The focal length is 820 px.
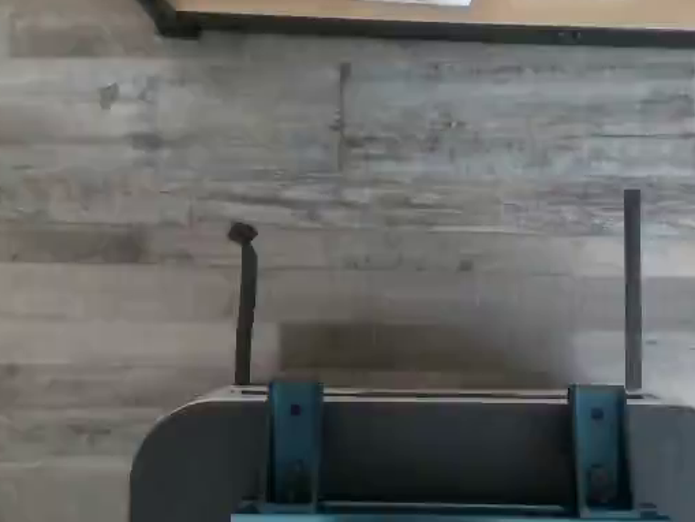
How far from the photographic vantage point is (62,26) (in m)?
1.026

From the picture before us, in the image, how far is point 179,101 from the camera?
1011 millimetres

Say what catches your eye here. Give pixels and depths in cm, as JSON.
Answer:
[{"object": "dark mount", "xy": [441, 488], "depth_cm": 65.7}]

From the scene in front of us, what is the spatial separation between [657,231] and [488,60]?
0.938 feet

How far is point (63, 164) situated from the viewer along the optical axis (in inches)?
40.13

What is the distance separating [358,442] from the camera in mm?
663

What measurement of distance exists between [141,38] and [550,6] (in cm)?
48.5

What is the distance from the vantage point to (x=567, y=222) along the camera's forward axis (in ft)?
3.189

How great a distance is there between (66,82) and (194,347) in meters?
0.356

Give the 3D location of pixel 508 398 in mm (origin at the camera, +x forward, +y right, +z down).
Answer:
(671, 133, 113)

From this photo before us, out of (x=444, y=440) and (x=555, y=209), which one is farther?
(x=555, y=209)

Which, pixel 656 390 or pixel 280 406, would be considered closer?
pixel 280 406

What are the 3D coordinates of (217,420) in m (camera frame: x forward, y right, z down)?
(0.663, -0.104, 0.127)

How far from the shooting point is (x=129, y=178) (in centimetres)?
101.3

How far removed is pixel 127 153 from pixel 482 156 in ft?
1.405

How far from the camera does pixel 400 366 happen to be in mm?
982

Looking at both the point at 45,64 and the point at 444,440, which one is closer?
the point at 444,440

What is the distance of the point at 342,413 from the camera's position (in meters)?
0.664
